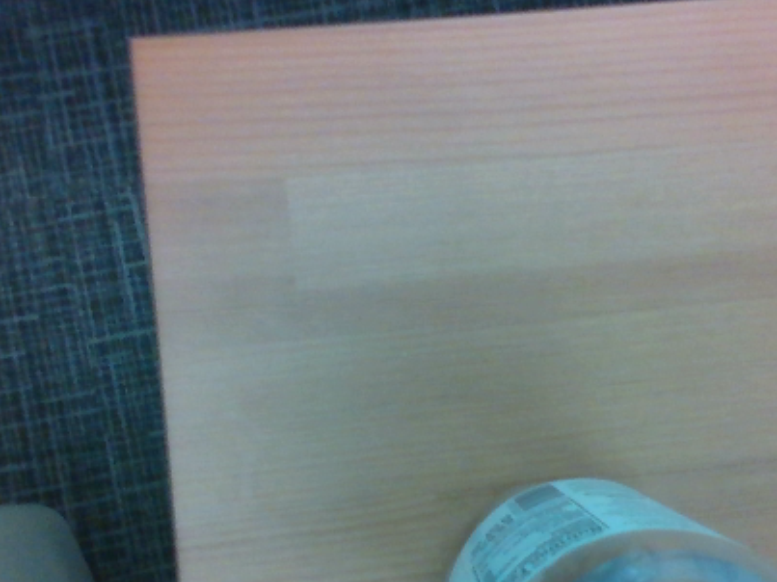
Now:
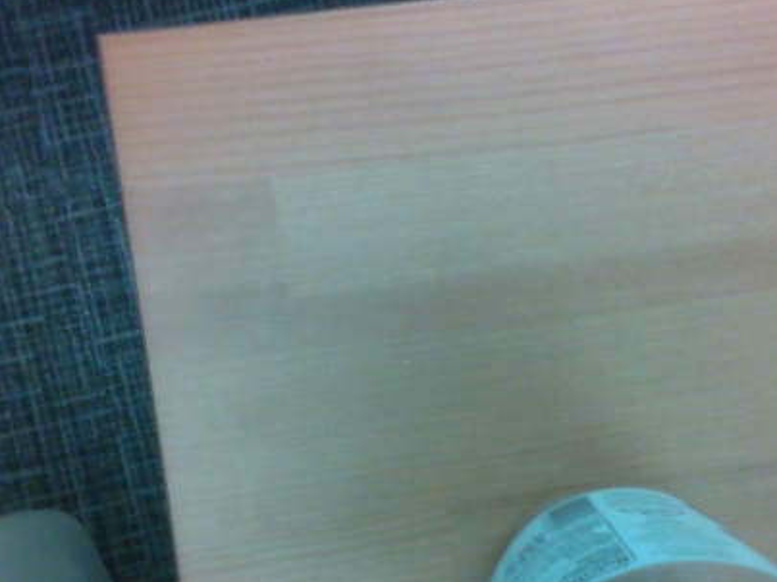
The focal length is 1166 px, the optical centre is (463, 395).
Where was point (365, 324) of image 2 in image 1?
[366, 317]
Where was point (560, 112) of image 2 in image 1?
[558, 126]
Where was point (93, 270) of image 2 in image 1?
[90, 272]
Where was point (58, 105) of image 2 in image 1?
[64, 110]
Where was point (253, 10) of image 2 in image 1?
[261, 27]
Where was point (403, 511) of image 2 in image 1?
[394, 496]
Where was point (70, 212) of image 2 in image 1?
[70, 215]
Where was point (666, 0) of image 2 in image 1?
[661, 26]
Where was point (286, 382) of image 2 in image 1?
[288, 368]
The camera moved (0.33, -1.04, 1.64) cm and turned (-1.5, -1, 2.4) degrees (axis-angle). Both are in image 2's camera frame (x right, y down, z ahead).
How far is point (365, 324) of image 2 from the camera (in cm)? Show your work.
Same point in image 1: (366, 317)
Lens distortion: small
With the camera's turn undone = (366, 317) rotated by (1.5, 1, -2.4) degrees = (382, 290)
Shift in y = 290 - 324 = -34 px
Pixels from centre = 290 - 395 = -105 px
Depth = (focal length * move down - pixels from centre * move ahead) / shift = (1166 * (-1.04) - (-105) * 1.64) / (-34) = (-1212.64 - (-172.2)) / (-34) = -1040.44 / (-34) = 30.6 cm
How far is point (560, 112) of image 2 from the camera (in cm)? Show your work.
Same point in image 1: (558, 126)
Lens distortion: small
With the camera's turn undone = (558, 126) rotated by (1.5, 1, -2.4) degrees = (567, 89)
Shift in y = 89 - 112 = -23 px
Pixels from centre = 89 - 395 = -306 px
Depth = (focal length * move down - pixels from centre * move ahead) / shift = (1166 * (-1.04) - (-306) * 1.64) / (-23) = (-1212.64 - (-501.84)) / (-23) = -710.8 / (-23) = 30.9 cm
